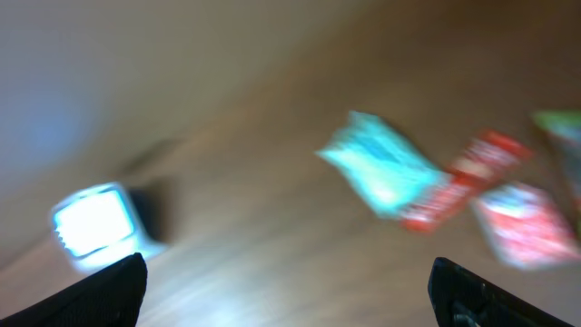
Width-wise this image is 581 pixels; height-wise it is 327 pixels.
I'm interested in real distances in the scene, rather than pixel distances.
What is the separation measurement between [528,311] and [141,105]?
18.02 inches

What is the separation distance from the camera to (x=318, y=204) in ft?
1.321

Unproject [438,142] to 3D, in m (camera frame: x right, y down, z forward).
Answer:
(0.190, -0.026, 0.370)

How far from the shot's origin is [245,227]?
0.430 metres

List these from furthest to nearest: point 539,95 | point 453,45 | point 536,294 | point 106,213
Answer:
point 106,213
point 453,45
point 539,95
point 536,294

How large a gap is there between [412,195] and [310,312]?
0.637 ft

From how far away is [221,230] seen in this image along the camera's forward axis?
1.453 feet

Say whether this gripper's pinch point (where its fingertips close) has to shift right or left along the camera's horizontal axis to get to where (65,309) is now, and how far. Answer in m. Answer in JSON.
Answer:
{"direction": "left", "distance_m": 0.047}

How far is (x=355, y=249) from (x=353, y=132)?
156 mm

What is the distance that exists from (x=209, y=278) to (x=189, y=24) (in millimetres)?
344

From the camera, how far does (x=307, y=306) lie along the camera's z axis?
1.227 feet

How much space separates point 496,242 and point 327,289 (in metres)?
0.200

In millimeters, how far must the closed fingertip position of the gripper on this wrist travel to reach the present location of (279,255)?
322

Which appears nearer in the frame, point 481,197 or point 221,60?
point 481,197

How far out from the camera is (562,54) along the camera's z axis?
1.141ft

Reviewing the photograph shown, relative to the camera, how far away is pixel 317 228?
1.294 feet

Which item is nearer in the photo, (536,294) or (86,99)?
(536,294)

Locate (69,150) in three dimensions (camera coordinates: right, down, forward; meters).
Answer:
(-0.319, -0.018, 0.427)

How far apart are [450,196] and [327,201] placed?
0.149 m

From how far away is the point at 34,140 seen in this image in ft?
1.257

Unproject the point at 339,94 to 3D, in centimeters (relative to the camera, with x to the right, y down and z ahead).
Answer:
(7.5, -9.9, 43.2)

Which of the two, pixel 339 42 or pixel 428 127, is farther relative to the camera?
pixel 339 42

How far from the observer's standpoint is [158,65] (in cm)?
37.7

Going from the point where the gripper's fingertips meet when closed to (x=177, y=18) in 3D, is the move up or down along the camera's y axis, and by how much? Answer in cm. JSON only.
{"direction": "up", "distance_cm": 20.0}

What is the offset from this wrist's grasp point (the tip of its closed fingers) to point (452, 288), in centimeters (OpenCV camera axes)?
(4.6, 0.0, -1.3)

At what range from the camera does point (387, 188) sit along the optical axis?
35.4cm

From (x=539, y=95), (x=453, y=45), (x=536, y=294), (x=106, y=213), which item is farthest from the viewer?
(x=106, y=213)
